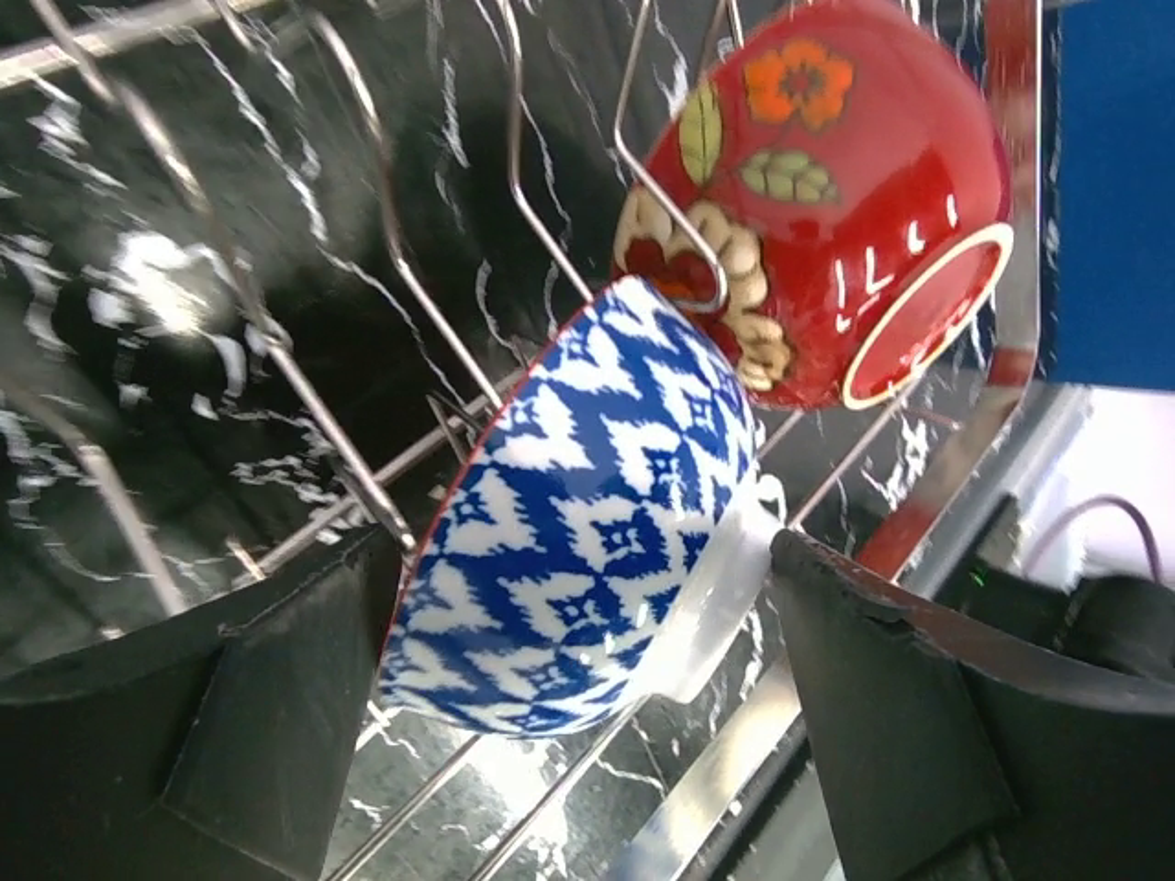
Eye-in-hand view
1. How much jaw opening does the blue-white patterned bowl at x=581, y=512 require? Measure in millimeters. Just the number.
47
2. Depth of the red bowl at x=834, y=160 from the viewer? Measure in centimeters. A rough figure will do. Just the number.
16
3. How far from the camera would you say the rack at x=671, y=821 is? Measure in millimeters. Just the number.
172
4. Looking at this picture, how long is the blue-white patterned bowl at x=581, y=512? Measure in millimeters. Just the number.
94
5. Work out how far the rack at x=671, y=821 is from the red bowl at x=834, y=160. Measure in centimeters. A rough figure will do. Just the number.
16
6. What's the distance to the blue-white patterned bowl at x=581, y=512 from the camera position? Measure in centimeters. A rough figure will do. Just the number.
12
